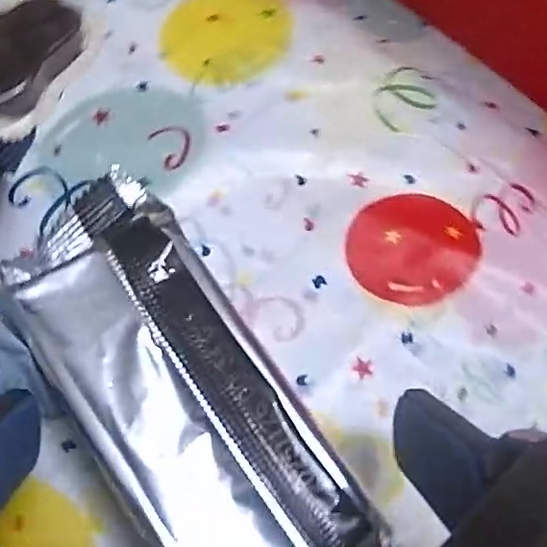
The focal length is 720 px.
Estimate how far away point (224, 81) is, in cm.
22.7
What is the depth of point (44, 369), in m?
0.16
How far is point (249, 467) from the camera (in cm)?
13.8
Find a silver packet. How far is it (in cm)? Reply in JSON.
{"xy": [211, 454], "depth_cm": 14.0}
